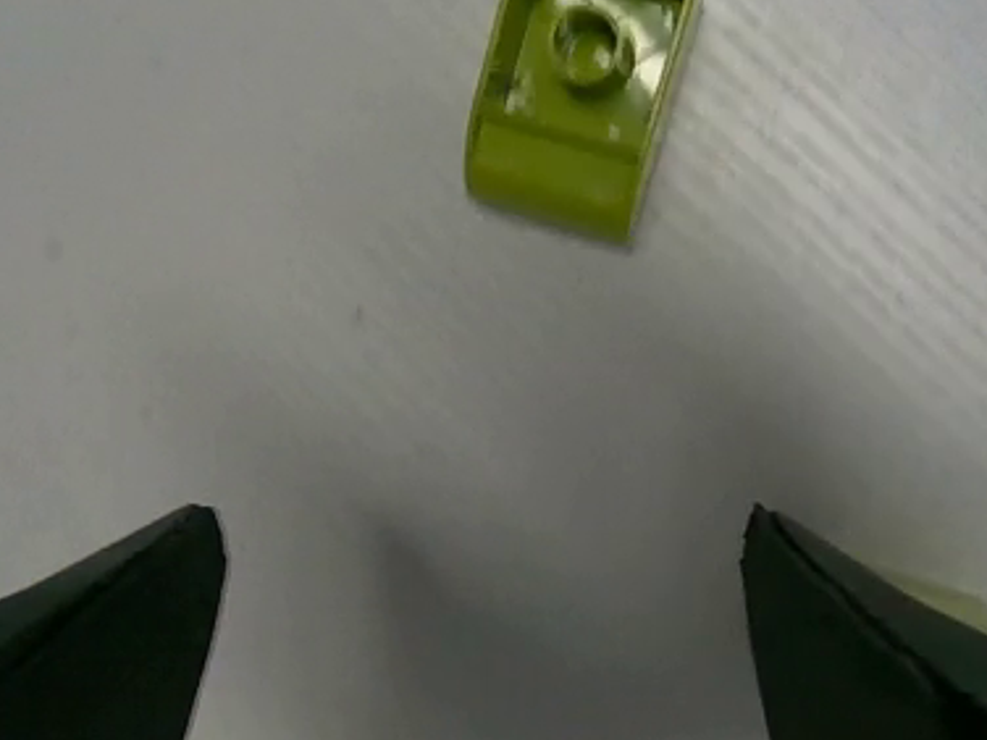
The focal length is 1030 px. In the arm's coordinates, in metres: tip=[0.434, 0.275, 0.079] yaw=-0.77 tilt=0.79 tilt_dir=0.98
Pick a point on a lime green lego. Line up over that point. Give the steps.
Lime green lego: at (591, 35)
Spot straight below the gripper: (547, 470)
Error right in the picture ≈ 0.010 m
Error up in the picture ≈ 0.080 m
Picture right, in the arm's axes = (cos(yaw), sin(yaw)) = (cos(-0.77), sin(-0.77)) = (0.718, -0.696)
Picture up, in the arm's axes = (-sin(yaw), cos(yaw)) = (0.696, 0.718)
Move = error right · picture right + error up · picture up = 0.010 · (0.718, -0.696) + 0.080 · (0.696, 0.718) = (0.063, 0.050) m
Goal = tip + move = (0.434, 0.275) + (0.063, 0.050) = (0.497, 0.325) m
Distance to move = √(0.063² + 0.050²) = 0.080 m
Lined up before the move (within 0.02 m)? 0.080 ≥ 0.02, so no
